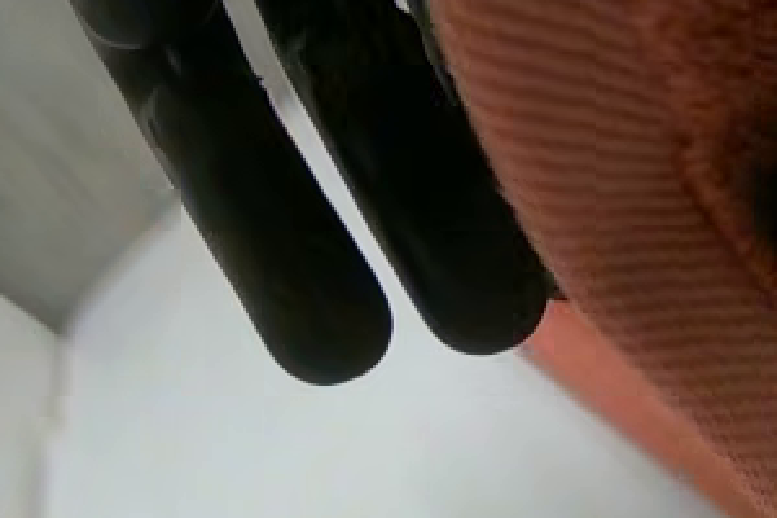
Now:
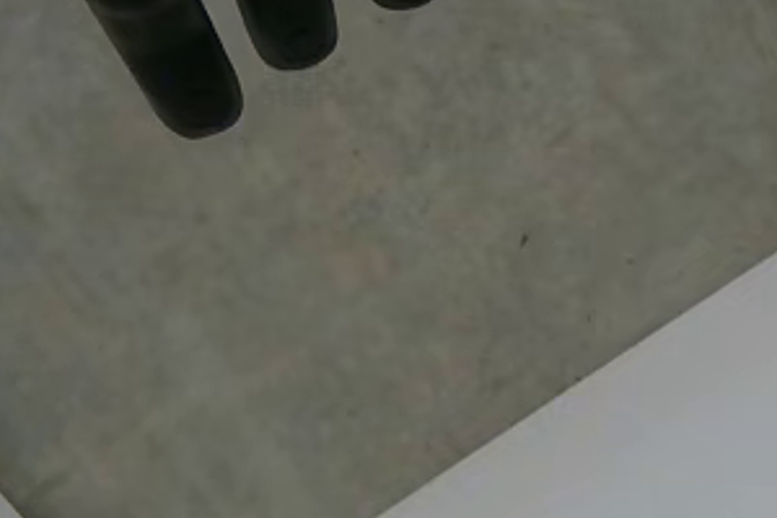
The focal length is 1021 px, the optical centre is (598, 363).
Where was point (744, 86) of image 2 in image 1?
out of view
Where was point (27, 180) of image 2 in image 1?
out of view
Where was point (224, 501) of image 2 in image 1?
[80, 161]
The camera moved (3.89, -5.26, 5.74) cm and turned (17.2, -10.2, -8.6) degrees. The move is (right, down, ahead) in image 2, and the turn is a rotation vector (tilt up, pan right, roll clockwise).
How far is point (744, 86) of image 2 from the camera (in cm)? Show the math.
In image 1: out of view, so can't triangulate
Estimated depth ≈ 67.2 cm
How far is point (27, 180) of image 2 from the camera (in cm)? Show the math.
In image 1: out of view, so can't triangulate
Estimated depth ≈ 59.8 cm
